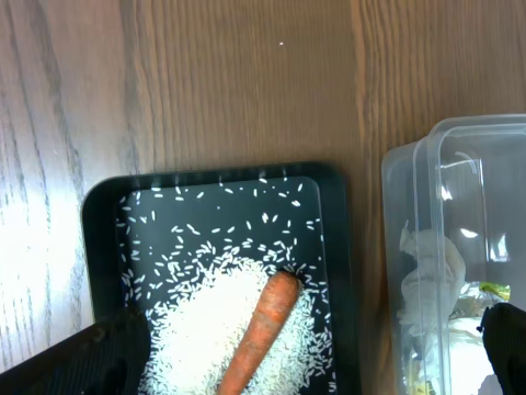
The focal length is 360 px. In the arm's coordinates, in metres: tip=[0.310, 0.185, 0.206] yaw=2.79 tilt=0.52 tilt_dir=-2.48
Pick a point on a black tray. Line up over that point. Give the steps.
Black tray: pixel (324, 248)
Going straight down, the gripper lands at: (238, 232)
Offset right in the image: about 0.077 m
Offset up in the image: about -0.015 m
Image right, in the arm's axes = (cos(yaw), sin(yaw)) = (cos(2.79), sin(2.79)) = (-0.939, 0.344)
Image up, in the arm's axes = (-sin(yaw), cos(yaw)) = (-0.344, -0.939)
Move = offset right * image right + offset up * image up = 0.077 * (-0.939, 0.344) + (-0.015) * (-0.344, -0.939) = (-0.067, 0.041) m
New position = tip + move = (0.310, 0.185) + (-0.067, 0.041) = (0.243, 0.226) m
Distance to move = sqrt((-0.067)^2 + 0.041^2) = 0.079 m
Lined up already (within 0.02 m)? 0.079 >= 0.02, so no
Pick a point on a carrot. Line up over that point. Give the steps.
Carrot: pixel (275, 302)
Going straight down, the gripper lands at: (238, 232)
Offset right in the image: about 0.028 m
Offset up in the image: about -0.054 m
Image right, in the arm's axes = (cos(yaw), sin(yaw)) = (cos(2.79), sin(2.79)) = (-0.939, 0.344)
Image up, in the arm's axes = (-sin(yaw), cos(yaw)) = (-0.344, -0.939)
Move = offset right * image right + offset up * image up = 0.028 * (-0.939, 0.344) + (-0.054) * (-0.344, -0.939) = (-0.008, 0.060) m
New position = tip + move = (0.310, 0.185) + (-0.008, 0.060) = (0.302, 0.245) m
Distance to move = sqrt((-0.008)^2 + 0.060^2) = 0.061 m
Lined up already (within 0.02 m)? 0.061 >= 0.02, so no
